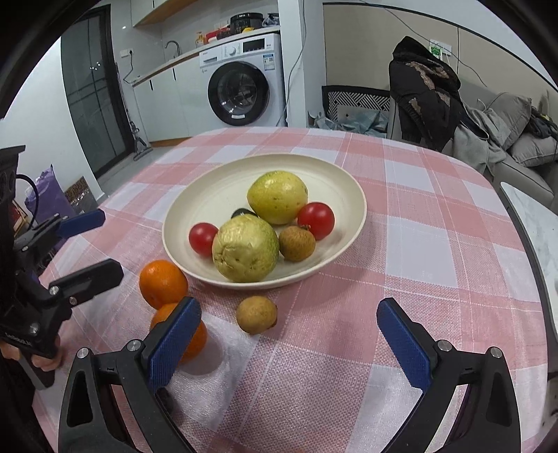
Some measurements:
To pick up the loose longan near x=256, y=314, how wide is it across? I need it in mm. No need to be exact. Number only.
26
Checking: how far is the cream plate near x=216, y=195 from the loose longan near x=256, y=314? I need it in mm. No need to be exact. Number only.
166
